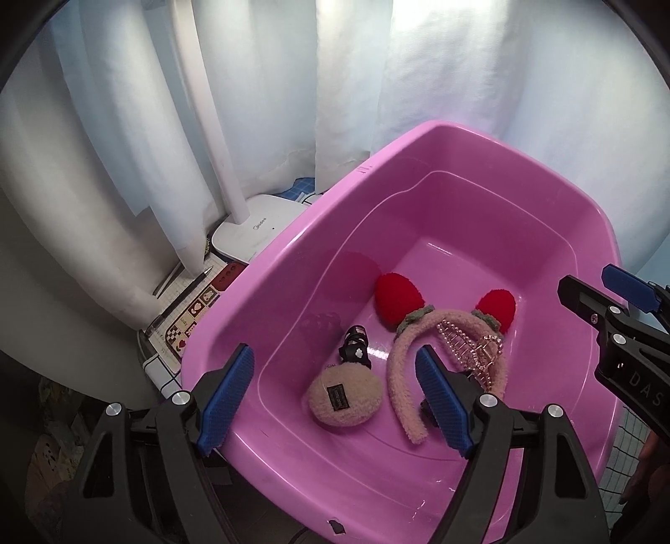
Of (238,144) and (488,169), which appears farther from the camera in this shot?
(238,144)

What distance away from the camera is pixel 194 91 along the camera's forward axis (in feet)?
0.659

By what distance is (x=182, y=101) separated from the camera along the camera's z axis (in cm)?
21.3

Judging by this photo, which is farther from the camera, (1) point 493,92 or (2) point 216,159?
(2) point 216,159

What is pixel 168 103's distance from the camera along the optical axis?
7.79 inches

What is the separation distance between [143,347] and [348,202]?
0.370 metres

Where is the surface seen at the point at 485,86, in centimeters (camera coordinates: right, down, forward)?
(15.5, -20.0, 17.4)

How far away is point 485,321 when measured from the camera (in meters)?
0.266

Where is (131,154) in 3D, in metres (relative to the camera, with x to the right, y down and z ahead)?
(-0.214, -0.132, 0.180)

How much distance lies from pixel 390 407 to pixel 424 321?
0.104 m

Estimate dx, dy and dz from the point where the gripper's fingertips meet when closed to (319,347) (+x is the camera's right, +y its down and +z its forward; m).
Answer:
(-0.015, 0.029, 0.109)

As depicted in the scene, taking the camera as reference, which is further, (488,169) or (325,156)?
(325,156)

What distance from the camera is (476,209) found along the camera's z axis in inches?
11.41

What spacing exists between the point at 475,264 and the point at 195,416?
0.380 meters

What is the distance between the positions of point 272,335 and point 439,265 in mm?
272

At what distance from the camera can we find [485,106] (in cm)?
19.6

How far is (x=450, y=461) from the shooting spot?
212 millimetres

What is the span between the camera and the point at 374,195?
19.8 cm

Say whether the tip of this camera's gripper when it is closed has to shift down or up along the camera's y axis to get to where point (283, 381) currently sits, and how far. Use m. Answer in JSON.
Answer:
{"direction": "down", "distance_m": 0.051}

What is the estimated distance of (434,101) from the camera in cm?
21.8

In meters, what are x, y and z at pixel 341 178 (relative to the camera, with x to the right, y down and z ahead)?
(0.009, -0.167, 0.397)

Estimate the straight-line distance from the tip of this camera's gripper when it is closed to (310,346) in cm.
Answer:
9.8

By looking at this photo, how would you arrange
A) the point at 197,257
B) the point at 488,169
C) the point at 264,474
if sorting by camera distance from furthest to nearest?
the point at 197,257, the point at 488,169, the point at 264,474

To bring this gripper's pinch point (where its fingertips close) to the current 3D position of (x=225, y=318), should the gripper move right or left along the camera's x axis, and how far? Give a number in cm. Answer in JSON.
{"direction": "left", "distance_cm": 5.4}

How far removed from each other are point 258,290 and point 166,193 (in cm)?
21.7

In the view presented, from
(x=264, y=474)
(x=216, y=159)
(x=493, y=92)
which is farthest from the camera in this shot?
(x=216, y=159)

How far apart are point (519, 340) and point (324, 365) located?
256 mm
